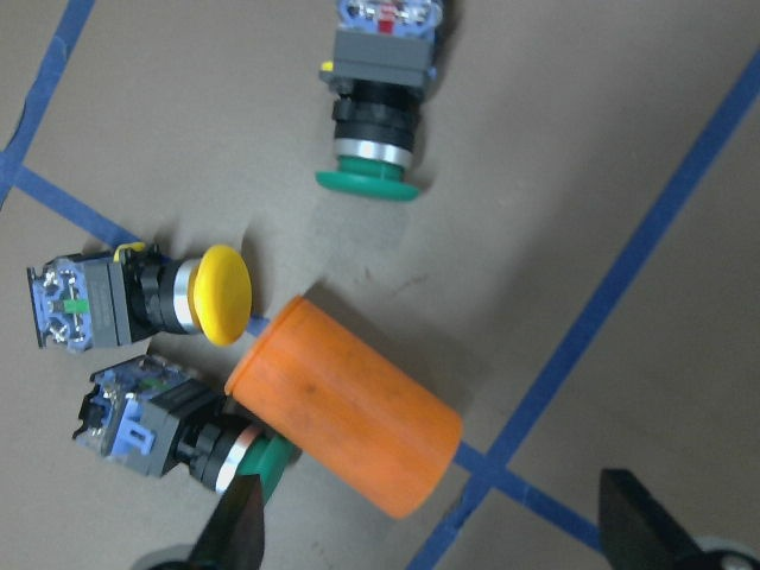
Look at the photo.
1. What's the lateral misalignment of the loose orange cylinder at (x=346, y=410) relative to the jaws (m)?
0.026 meters to the left
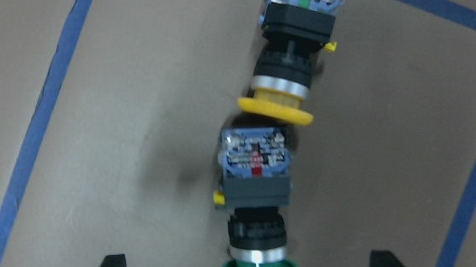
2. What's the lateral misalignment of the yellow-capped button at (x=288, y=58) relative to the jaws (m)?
0.023 meters to the right
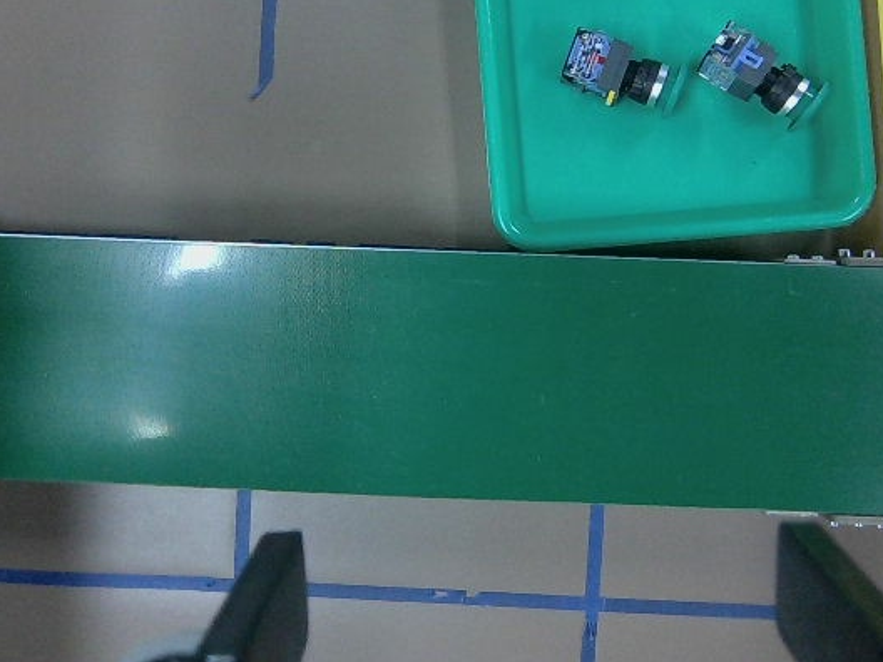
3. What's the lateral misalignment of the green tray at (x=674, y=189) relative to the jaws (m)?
0.122 meters to the right
